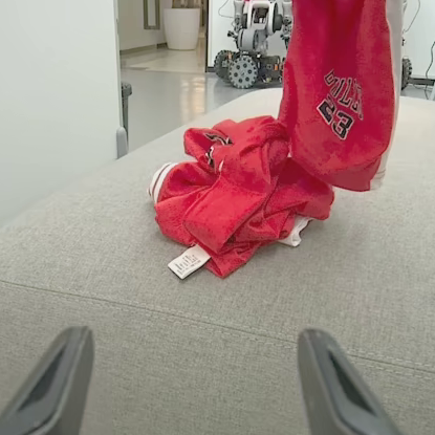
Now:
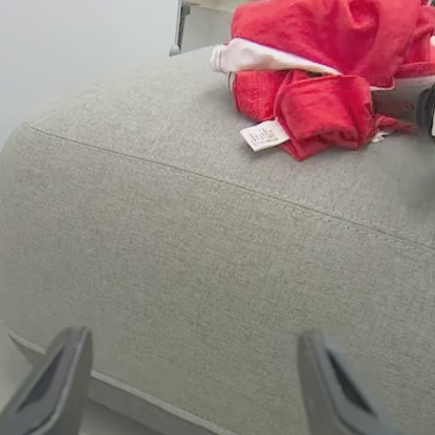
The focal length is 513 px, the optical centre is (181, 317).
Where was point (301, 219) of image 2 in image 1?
[229, 341]
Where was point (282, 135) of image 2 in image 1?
[204, 257]
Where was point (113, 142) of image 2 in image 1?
[49, 281]
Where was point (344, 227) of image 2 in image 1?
[270, 345]
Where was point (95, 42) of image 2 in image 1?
[41, 141]
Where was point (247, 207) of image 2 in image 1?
[179, 334]
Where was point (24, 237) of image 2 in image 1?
out of view
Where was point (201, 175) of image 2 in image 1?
[133, 307]
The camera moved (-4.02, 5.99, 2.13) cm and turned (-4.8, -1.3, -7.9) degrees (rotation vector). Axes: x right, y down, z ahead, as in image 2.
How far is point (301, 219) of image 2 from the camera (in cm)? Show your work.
In image 1: (229, 341)
Lens distortion: small
Corrected for the turn = (229, 341) rotated by (4.8, 1.3, 7.9) degrees = (240, 305)
Parallax in y = 305 - 219 = 86 px
Pixels from centre = 305 - 317 = -12 px
Depth = (focal length · move down - pixels from centre · move ahead) / parallax = (513 · 5.99 - (-12) · 2.13) / 86 = (3072.87 - (-25.56)) / 86 = 3098.43 / 86 = 36.0 cm
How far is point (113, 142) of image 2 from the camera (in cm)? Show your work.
In image 1: (49, 281)
Lens distortion: small
Corrected for the turn = (49, 281) rotated by (4.8, 1.3, 7.9) degrees = (69, 221)
Parallax in y = 221 - 142 = 79 px
Pixels from centre = 221 - 317 = -96 px
Depth = (focal length · move down - pixels from centre · move ahead) / parallax = (513 · 5.99 - (-96) · 2.13) / 79 = (3072.87 - (-204.48)) / 79 = 3277.35 / 79 = 41.5 cm
